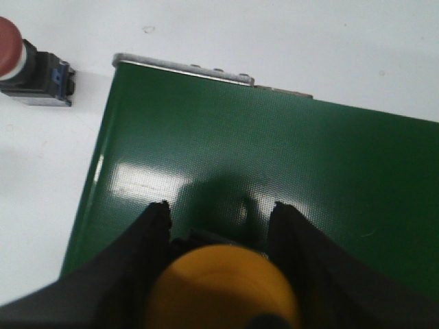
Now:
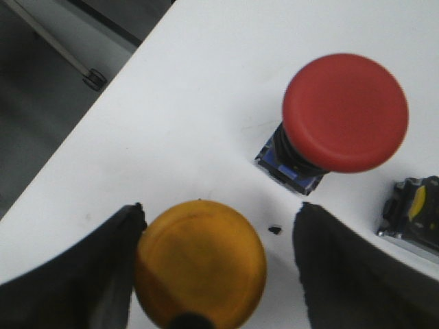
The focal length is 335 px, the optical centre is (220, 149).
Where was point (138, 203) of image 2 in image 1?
on the gripper
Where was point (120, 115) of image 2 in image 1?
out of view
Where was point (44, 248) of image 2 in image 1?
out of view
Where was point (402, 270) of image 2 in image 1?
on the gripper
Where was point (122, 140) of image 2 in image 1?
out of view
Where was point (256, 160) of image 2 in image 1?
out of view
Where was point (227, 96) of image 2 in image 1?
out of view
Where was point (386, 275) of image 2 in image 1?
on the gripper
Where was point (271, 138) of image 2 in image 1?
out of view
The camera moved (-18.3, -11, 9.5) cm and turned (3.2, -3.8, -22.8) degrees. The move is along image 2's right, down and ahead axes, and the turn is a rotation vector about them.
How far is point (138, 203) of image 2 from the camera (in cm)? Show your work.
Same point in image 1: it moves with the camera, so can't triangulate
Depth: about 12.0 cm
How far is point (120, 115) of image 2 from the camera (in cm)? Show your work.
Same point in image 1: out of view, so can't triangulate
Depth: about 18.1 cm
